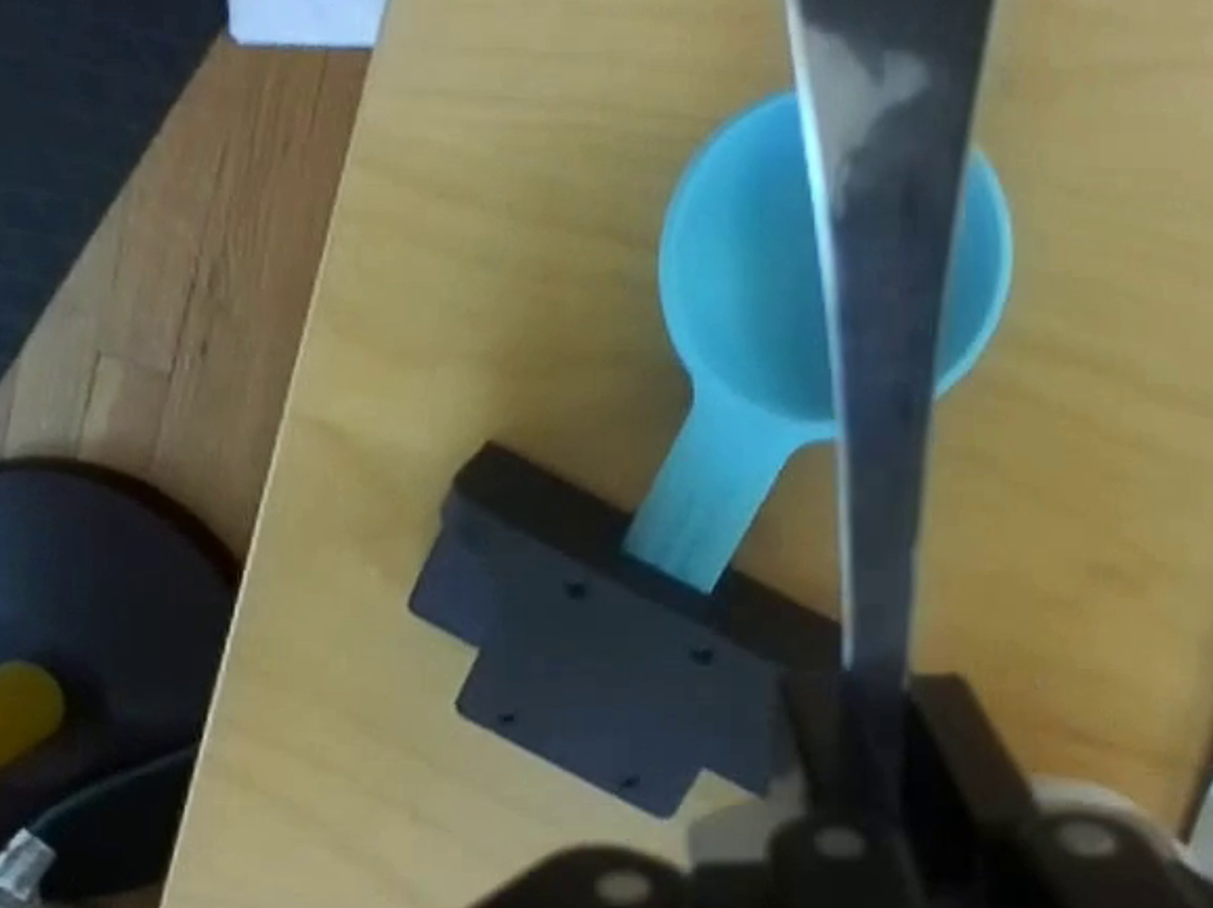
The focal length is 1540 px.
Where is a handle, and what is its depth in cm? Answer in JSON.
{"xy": [731, 447], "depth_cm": 32.8}
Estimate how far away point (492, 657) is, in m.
0.331
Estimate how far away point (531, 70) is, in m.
0.348
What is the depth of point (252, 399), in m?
1.169
